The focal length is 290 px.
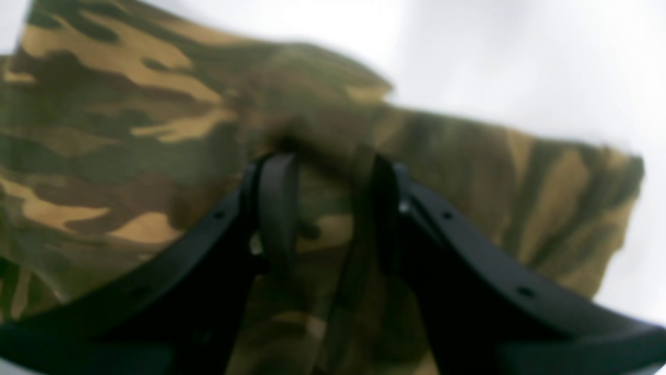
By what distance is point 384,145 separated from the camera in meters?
0.11

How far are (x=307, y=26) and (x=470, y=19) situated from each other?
0.219 feet

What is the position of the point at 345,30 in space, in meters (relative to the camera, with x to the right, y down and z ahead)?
(0.005, -0.067, 0.123)

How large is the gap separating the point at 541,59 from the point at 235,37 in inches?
4.81

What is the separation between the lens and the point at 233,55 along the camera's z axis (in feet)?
0.40

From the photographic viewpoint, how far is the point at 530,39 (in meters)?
0.11

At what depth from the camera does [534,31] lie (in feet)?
0.35

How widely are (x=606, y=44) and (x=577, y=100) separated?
22mm

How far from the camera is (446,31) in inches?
4.48

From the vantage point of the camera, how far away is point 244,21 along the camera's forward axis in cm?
12.7

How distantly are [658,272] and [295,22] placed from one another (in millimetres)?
167

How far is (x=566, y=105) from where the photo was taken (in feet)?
0.34

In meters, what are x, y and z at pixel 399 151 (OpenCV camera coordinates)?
(0.024, -0.014, 0.106)

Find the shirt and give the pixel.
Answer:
(104, 130)

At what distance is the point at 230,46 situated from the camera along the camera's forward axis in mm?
121
